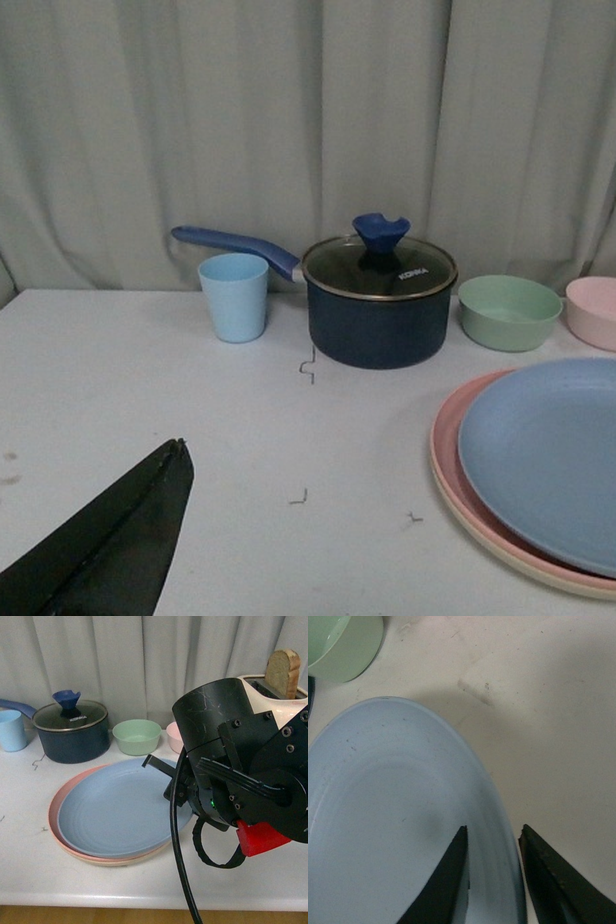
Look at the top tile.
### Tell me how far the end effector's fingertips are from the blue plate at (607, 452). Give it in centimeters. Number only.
41

